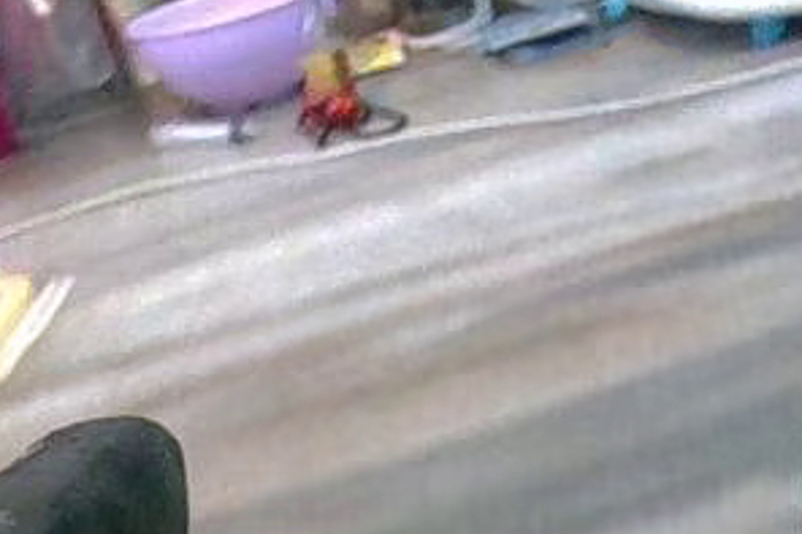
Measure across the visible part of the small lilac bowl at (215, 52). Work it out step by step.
Actual size ≈ 10.8 cm
Edges: (155, 70), (324, 20)
Size in pixels = √((324 − 155)² + (70 − 20)²) = 176 px
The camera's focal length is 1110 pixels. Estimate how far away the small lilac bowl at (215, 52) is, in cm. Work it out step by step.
Distance = focal length × actual size ÷ size in pixels = 1110 × 10.8 ÷ 176 = 68.1 cm
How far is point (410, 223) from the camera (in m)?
0.462
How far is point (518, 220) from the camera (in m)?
0.438
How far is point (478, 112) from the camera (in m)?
0.575
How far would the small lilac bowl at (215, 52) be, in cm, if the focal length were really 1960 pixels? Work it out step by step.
Distance = focal length × actual size ÷ size in pixels = 1960 × 10.8 ÷ 176 = 120.3 cm
